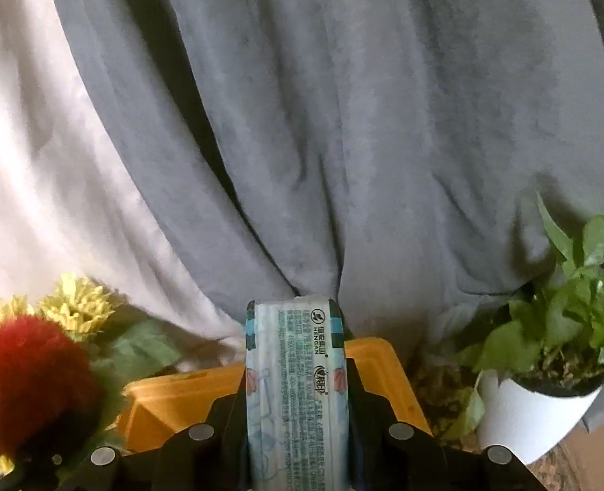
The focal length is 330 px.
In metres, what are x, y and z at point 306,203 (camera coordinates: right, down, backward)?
(0.005, -0.041, -0.326)

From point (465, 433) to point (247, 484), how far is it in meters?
0.25

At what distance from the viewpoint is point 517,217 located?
0.29 m

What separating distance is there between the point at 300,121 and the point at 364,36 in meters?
0.12

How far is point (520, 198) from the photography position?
271 mm

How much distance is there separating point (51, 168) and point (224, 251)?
9.19 inches

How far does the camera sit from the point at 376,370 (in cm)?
29.5

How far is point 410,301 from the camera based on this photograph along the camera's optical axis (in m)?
0.33

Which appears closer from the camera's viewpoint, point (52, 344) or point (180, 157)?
point (52, 344)

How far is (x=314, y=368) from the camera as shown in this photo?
0.08 m

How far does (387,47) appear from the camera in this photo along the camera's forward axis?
0.680 ft

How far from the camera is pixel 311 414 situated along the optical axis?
77 millimetres

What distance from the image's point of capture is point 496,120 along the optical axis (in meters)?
0.25

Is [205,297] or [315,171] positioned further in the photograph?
[205,297]

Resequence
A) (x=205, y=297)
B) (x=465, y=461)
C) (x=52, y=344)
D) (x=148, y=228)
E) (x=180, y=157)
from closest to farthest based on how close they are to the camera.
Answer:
(x=465, y=461) → (x=52, y=344) → (x=180, y=157) → (x=148, y=228) → (x=205, y=297)

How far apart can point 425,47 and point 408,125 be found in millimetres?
127

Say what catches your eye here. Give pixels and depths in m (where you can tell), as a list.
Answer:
- white pot (547, 379): 0.207 m
- soft pale-blue tissue pack (297, 422): 0.076 m
- patterned rug (569, 482)
- orange box (170, 396): 0.304 m

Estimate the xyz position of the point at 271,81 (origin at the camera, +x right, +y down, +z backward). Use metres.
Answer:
(-0.027, -0.148, -0.271)
